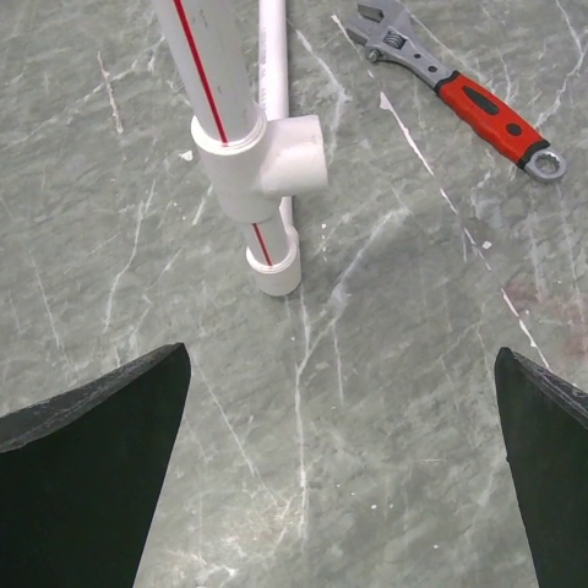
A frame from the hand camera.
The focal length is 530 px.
distance from fingertips to the wrench (cm)	43.2
